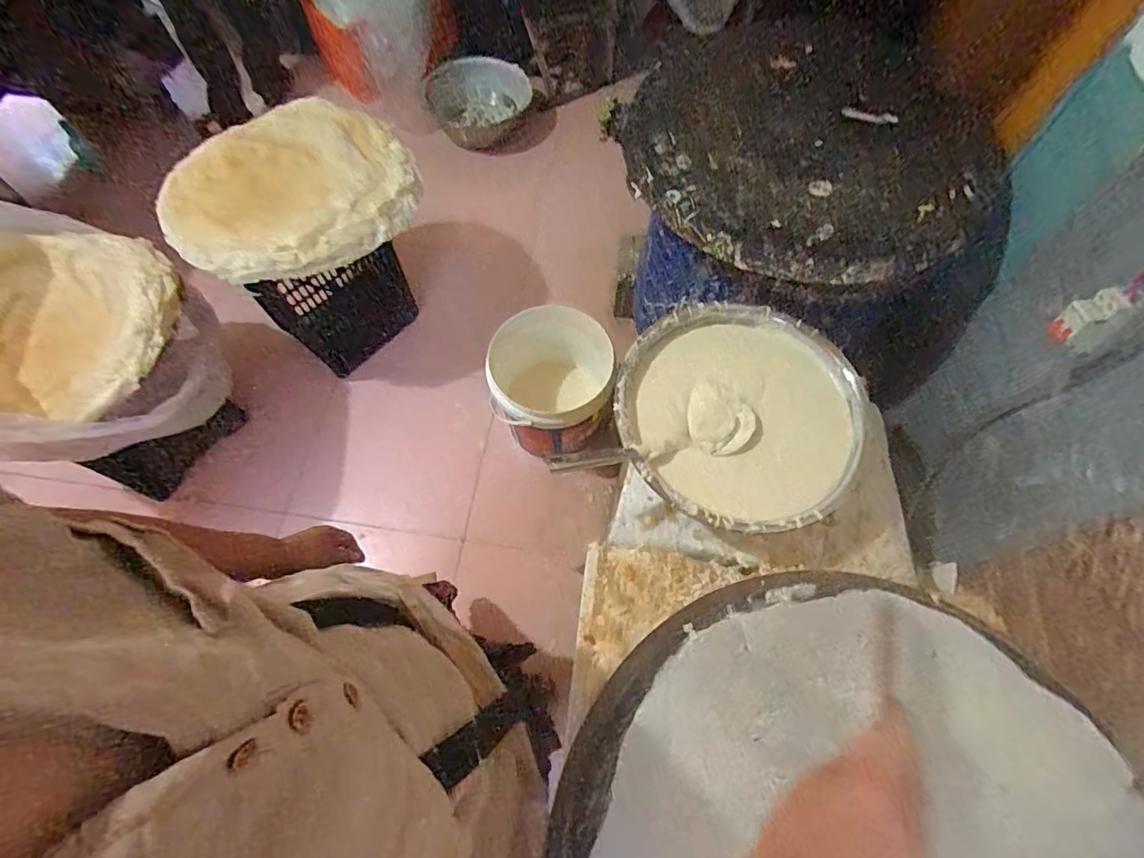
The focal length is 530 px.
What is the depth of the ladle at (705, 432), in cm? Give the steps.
Edge pixels: (545, 460), (755, 439)
Real size ≈ 32.7 cm
Apparent size = √((755 - 545)² + (460 - 439)²) = 211 px
Distance from the camera = focal length × real size / apparent size = 530 × 32.7 / 211 = 82.1 cm
